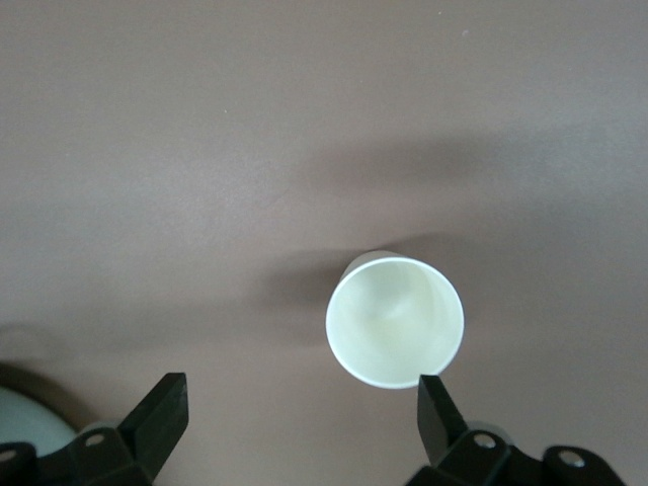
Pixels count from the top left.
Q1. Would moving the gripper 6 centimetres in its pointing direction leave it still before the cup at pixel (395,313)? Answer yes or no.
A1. yes

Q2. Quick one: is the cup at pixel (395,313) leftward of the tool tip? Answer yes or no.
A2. no

